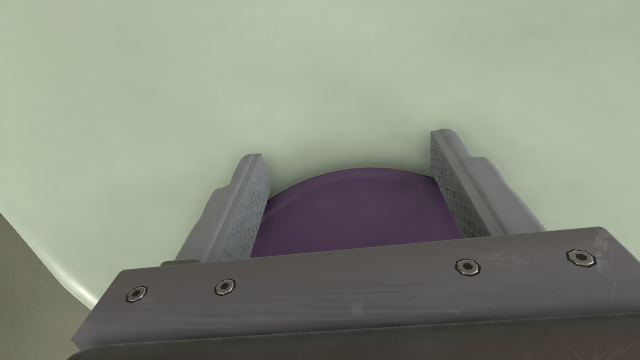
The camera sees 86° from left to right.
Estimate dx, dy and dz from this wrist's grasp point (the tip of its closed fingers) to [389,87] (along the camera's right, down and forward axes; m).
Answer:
(0.023, -0.038, 0.013)

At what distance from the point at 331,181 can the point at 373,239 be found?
0.110 ft

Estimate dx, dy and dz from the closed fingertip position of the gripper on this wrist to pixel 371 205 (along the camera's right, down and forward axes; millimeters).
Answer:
(12, 21, -2)

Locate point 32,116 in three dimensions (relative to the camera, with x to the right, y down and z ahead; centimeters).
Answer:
(-17.2, -3.8, 20.5)

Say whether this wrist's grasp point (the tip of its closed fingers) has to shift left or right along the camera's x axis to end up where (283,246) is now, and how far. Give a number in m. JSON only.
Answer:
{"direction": "left", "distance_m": 0.030}

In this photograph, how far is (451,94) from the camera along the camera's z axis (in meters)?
0.171

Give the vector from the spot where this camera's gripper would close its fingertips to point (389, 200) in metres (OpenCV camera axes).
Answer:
(0.020, 0.019, -0.003)

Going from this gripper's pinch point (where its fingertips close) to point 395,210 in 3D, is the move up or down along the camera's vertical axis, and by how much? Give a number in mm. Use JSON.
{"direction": "down", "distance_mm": 24}

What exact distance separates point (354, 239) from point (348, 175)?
30mm

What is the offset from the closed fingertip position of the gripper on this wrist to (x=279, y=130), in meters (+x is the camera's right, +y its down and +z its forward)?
(-0.034, -0.017, 0.018)

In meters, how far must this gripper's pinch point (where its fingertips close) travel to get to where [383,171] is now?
0.018

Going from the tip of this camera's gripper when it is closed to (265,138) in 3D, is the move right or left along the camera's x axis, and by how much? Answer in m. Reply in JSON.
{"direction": "left", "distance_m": 0.041}

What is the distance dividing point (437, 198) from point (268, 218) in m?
0.080

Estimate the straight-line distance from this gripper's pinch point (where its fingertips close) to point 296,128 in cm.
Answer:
3.5

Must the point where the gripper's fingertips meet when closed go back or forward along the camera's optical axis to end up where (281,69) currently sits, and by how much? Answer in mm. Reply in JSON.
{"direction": "forward", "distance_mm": 23}

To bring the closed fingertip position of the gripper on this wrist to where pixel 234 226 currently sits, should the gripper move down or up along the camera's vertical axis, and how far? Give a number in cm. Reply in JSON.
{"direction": "down", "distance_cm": 2.5}

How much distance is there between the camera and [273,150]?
0.180 metres

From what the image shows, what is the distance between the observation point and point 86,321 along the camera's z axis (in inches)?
2.84

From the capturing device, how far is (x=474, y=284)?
64 millimetres

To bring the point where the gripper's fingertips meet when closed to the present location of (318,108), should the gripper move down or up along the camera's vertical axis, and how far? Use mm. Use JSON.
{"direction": "up", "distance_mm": 28}
